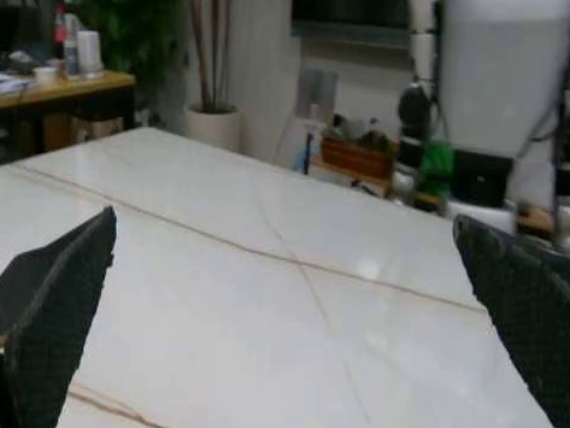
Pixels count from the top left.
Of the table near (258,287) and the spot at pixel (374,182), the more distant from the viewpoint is the spot at pixel (374,182).
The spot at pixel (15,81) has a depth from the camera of 1494 millimeters.
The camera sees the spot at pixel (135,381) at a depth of 367 millimeters.
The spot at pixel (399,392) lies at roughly 398 millimeters from the camera.
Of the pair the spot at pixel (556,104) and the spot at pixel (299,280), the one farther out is the spot at pixel (556,104).
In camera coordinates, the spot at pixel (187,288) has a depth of 492 millimeters.
